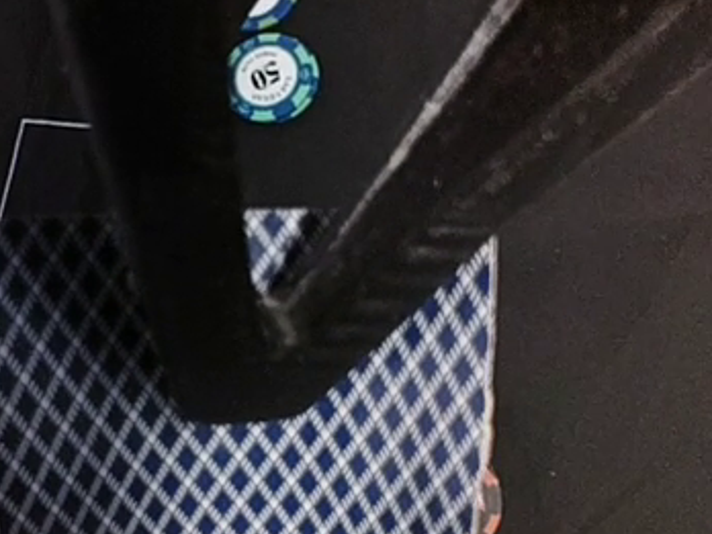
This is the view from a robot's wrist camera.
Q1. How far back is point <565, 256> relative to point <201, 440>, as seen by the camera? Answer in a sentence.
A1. It's 7.6 inches farther away.

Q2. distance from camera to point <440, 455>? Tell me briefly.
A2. Maybe 2.7 inches.

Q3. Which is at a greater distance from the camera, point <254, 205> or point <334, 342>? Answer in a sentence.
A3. My answer is point <254, 205>.

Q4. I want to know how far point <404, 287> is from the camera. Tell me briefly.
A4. Around 2.7 inches.

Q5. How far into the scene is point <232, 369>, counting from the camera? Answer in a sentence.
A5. It's about 2.7 inches away.

